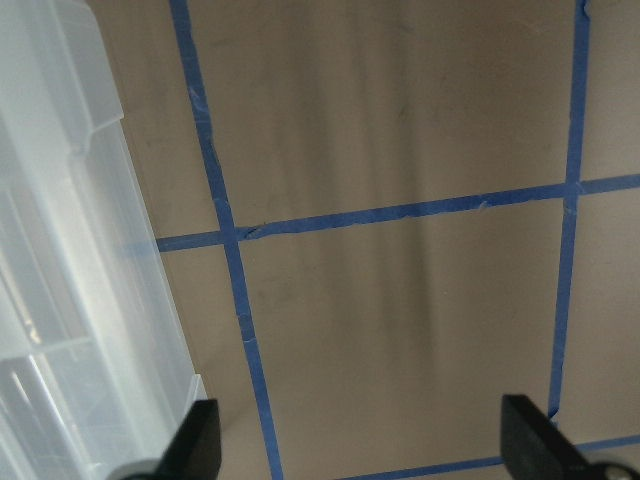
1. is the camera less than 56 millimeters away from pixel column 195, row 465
no
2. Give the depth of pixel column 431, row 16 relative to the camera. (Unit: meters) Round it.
0.27 meters
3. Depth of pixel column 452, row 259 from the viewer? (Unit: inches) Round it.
13 inches
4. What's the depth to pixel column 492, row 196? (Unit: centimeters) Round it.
32 centimeters
